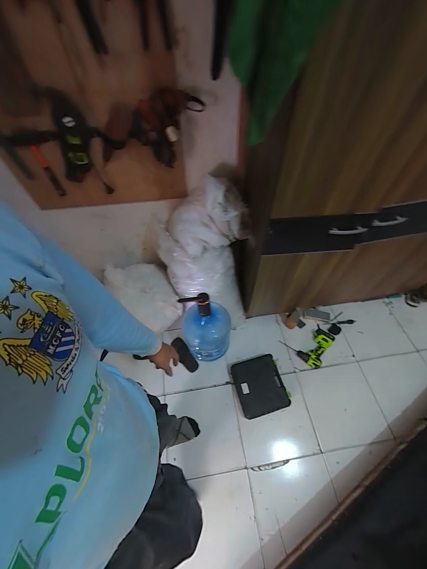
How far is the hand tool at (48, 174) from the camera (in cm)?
89.1
